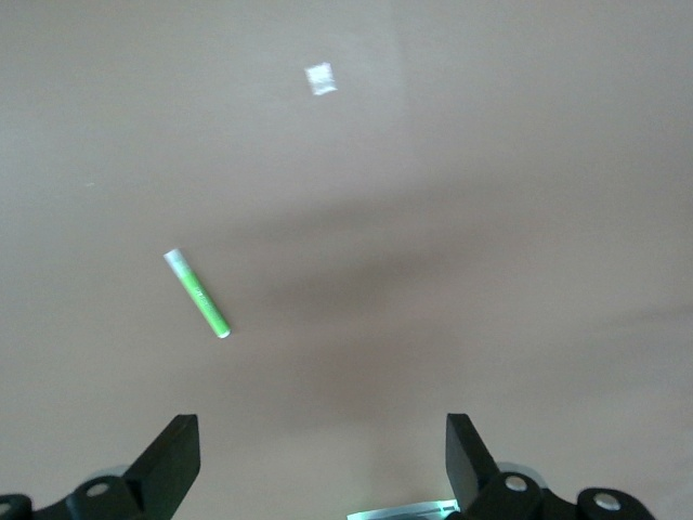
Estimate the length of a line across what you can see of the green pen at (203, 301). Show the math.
True span ≈ 13.2 cm
Edges: (170, 252), (227, 336)
Span in pixels = √((227 − 170)² + (336 − 252)²) = 102 px
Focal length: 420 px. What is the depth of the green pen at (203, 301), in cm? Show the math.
Distance = focal length × true span / span in pixels = 420 × 13.2 / 102 = 54.4 cm
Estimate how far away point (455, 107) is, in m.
0.477
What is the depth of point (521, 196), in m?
0.513
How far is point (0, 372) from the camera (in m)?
0.577
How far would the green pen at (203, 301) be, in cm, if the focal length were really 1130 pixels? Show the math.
Distance = focal length × true span / span in pixels = 1130 × 13.2 / 102 = 146.2 cm
